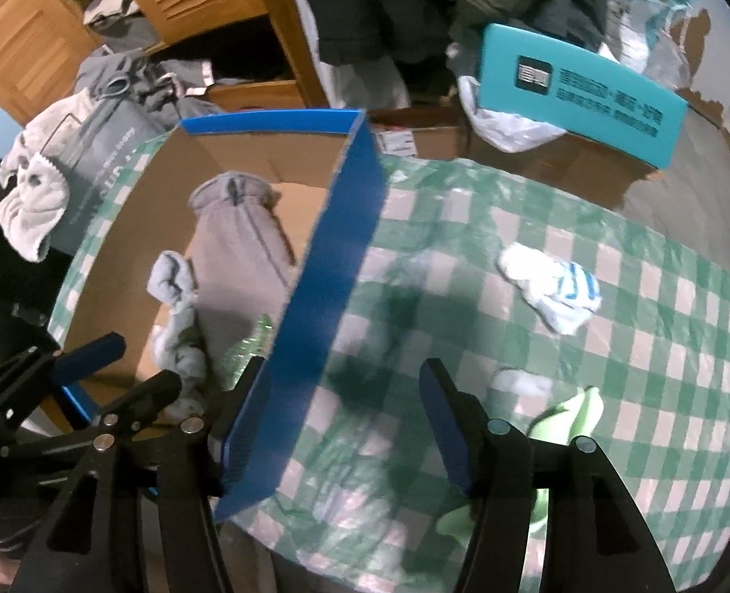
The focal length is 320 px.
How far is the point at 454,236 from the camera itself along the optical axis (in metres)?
0.264

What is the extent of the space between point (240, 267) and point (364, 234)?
11.5 centimetres

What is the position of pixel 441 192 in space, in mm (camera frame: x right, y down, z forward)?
(73, -97, 282)

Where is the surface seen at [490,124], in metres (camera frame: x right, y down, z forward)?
(0.189, -0.250, 0.391)

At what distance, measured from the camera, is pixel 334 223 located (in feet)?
0.661

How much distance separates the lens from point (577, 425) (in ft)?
0.699

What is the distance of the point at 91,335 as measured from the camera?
0.233 metres

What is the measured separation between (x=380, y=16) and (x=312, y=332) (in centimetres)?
50.9

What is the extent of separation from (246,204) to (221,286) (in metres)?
0.085

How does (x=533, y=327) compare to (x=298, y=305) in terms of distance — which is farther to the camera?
(x=533, y=327)

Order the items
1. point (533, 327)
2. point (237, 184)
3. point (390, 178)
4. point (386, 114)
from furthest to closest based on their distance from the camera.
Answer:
point (386, 114) → point (390, 178) → point (237, 184) → point (533, 327)

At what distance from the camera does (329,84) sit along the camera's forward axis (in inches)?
23.04

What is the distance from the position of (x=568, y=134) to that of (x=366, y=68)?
1.549 feet

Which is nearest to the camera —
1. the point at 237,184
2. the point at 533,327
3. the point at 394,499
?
the point at 394,499

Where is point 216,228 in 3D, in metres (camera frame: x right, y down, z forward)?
(-0.142, -0.065, 0.276)

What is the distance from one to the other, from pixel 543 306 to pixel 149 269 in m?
0.392

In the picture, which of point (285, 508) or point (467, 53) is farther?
point (467, 53)

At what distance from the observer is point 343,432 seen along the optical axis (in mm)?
235

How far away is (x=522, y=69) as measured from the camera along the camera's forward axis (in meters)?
0.311

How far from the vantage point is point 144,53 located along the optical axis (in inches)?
20.73

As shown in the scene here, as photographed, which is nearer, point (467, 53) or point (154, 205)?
point (154, 205)

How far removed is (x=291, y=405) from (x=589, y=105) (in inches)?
20.45

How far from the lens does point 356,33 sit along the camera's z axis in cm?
38.2
